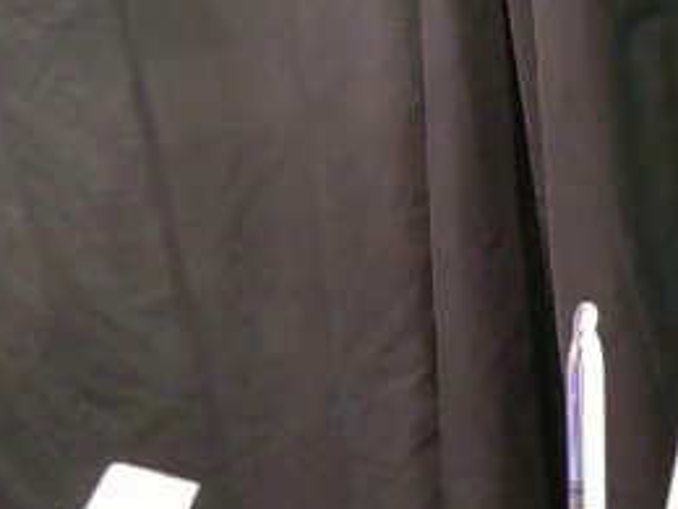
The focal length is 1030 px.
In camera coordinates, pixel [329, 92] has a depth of 1.161 meters.
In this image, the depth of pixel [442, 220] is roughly 1.034 meters.
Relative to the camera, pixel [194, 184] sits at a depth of 1.239 meters.
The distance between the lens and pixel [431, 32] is 1.011 meters.
